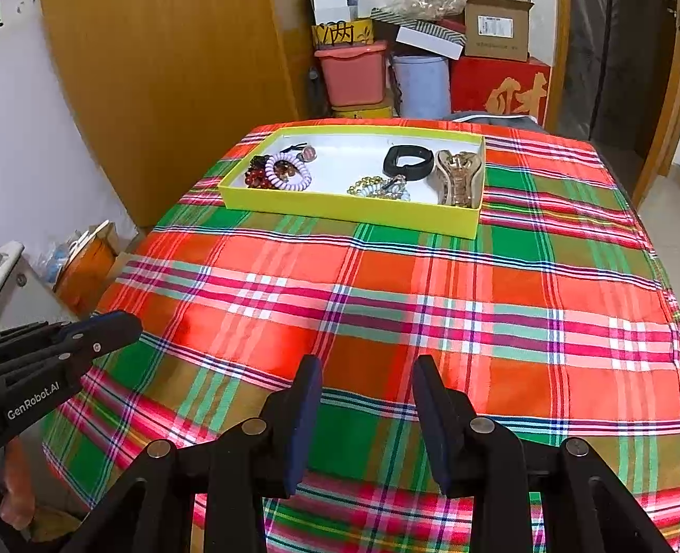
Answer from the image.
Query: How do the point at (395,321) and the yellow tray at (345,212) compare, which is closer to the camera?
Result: The point at (395,321).
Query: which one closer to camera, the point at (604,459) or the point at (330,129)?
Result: The point at (604,459).
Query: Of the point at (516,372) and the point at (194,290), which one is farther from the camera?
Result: The point at (194,290).
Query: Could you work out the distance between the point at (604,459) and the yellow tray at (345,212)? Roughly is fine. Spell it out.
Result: Two hundred ninety-two millimetres.
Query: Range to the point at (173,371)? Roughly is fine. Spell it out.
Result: Two hundred twenty-eight millimetres.
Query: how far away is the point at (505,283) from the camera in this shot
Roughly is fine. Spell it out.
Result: Two hundred twenty-nine millimetres.
